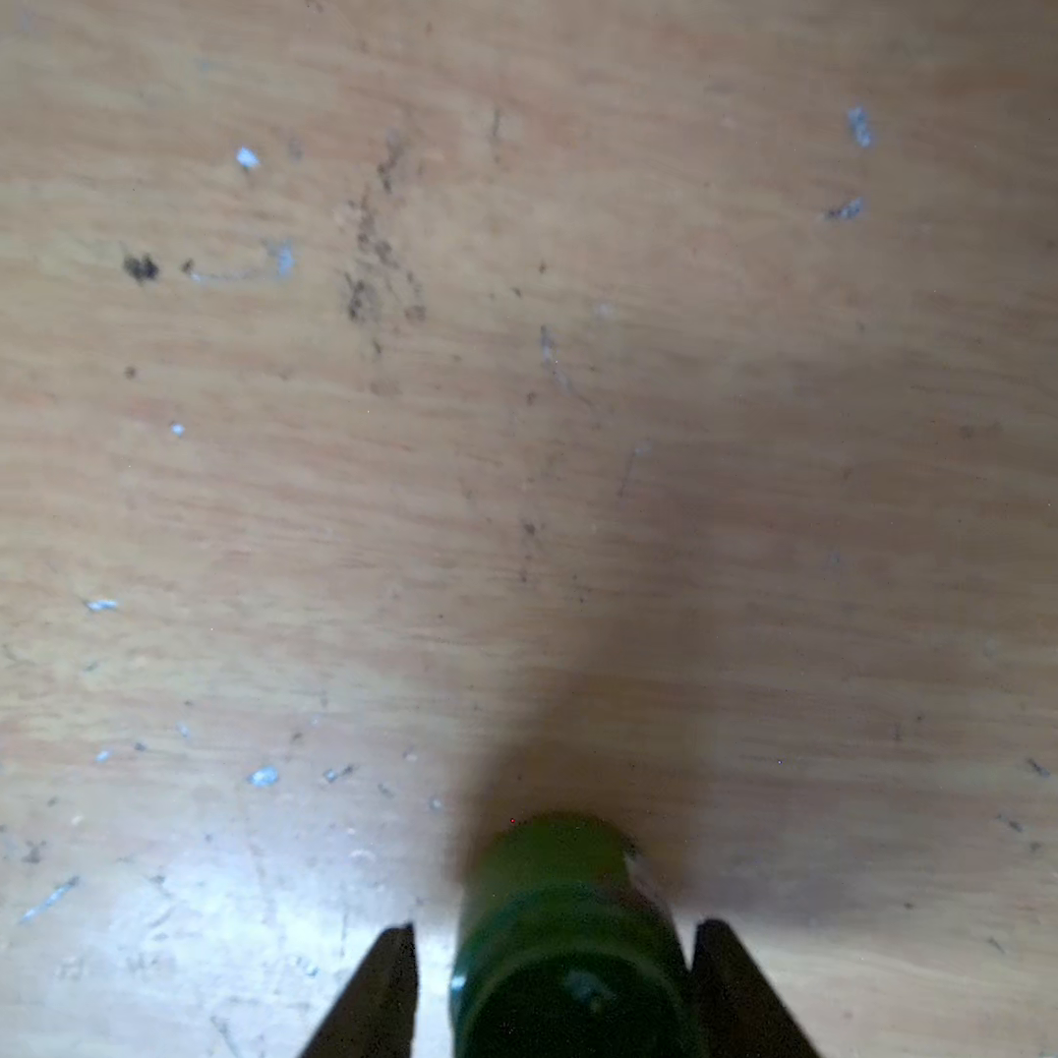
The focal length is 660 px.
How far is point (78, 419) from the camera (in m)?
0.103
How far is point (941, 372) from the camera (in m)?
0.104
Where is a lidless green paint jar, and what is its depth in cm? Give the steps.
Location: (573, 1010)
Endpoints: (450, 1006), (688, 988)
Apparent span = √((688 − 450)² + (1006 − 988)²) = 239 px
Actual span ≈ 2.9 cm
Depth = focal length × actual span ÷ apparent span = 660 × 2.9 ÷ 239 = 8.0 cm
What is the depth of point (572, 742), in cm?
10.8
